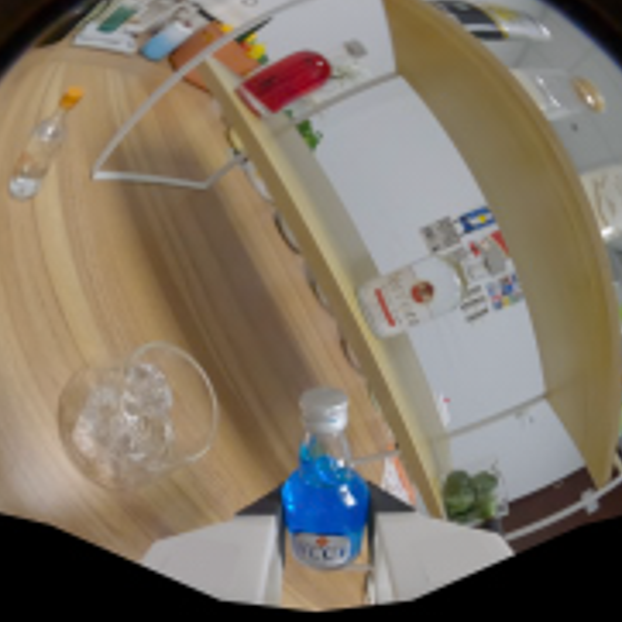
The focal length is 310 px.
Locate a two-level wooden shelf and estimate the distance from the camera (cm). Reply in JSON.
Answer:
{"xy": [448, 214], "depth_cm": 174.8}

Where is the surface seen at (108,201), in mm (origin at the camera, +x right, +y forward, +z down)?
(-196, 227, -113)

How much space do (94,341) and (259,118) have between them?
201 mm

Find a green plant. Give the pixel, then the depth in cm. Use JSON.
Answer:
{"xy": [472, 496], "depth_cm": 17.7}

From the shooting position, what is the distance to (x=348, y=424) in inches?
19.29

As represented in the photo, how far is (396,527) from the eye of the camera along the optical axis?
7.4 cm

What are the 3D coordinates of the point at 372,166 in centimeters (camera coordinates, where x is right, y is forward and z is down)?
(40.4, 182.2, -97.9)

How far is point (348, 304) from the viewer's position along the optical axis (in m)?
0.168

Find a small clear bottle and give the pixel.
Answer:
(39, 152)

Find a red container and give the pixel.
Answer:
[286,80]

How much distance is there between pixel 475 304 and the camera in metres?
1.812

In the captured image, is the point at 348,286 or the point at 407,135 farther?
the point at 407,135

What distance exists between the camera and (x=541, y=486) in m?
1.870

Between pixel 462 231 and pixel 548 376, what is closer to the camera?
pixel 548 376

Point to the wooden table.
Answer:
[36,300]

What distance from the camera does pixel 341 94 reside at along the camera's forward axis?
1.005ft

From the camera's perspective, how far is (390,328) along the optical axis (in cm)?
18.2

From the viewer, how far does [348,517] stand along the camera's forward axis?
88 millimetres

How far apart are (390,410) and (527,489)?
3.147 m

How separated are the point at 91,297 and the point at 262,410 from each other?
0.212m

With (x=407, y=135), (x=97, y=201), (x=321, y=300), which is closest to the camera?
(x=97, y=201)

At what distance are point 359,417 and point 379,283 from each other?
425 millimetres
